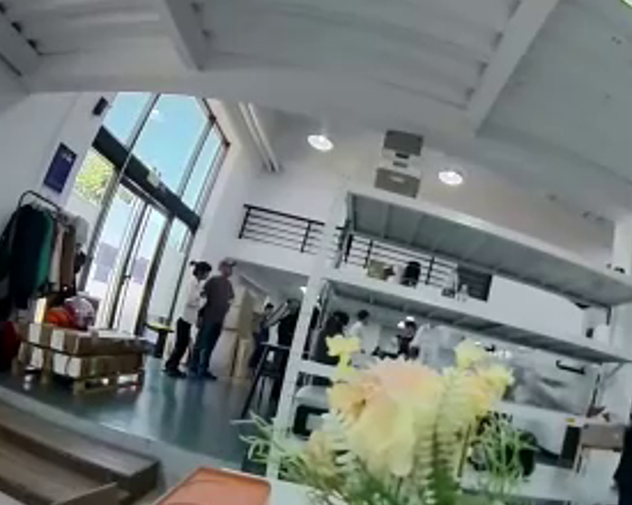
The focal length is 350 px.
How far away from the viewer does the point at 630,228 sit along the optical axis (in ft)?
6.31

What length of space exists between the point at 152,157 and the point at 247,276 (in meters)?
2.83

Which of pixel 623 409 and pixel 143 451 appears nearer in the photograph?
pixel 623 409

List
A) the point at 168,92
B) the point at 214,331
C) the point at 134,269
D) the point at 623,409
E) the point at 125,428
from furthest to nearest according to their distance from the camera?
the point at 134,269 > the point at 214,331 > the point at 168,92 > the point at 125,428 > the point at 623,409

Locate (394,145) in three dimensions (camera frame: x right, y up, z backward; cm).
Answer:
(39.4, 59.0, -191.1)

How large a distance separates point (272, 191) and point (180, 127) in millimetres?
2259

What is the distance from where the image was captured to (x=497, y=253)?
5.734 feet

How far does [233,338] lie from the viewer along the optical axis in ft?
17.83

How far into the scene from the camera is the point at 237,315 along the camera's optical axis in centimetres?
563.0

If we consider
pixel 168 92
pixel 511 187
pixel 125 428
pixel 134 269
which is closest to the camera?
pixel 125 428

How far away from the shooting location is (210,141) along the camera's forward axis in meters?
6.87

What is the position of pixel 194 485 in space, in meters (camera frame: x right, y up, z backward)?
(-0.223, -0.352, -0.496)

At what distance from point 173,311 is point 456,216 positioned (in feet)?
20.04

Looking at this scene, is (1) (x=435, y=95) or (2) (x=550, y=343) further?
(1) (x=435, y=95)

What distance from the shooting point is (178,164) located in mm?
6053

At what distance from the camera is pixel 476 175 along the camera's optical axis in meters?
6.83

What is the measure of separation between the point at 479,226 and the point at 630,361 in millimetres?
1199

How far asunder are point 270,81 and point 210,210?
4.72m

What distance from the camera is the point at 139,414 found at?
97.93 inches

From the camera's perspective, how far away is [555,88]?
1.75 meters

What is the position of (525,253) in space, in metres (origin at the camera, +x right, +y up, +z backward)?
(1.061, 0.045, -1.609)

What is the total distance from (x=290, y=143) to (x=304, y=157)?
431 millimetres

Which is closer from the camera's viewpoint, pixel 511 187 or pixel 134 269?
pixel 134 269
